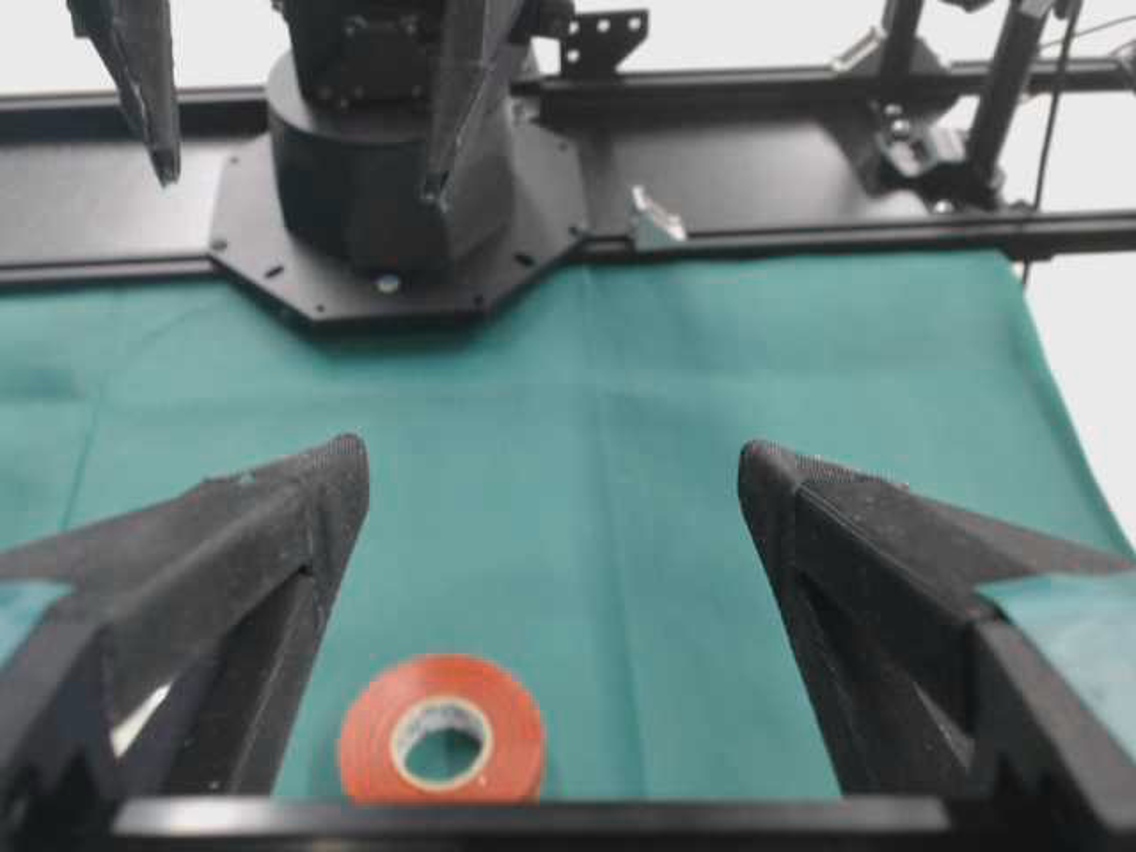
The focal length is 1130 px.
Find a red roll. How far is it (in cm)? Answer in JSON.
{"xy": [423, 696], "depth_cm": 43.4}
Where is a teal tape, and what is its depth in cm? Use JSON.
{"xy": [1078, 620], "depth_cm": 9.2}
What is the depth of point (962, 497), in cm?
53.1
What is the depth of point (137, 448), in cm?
54.3
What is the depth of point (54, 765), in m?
0.090
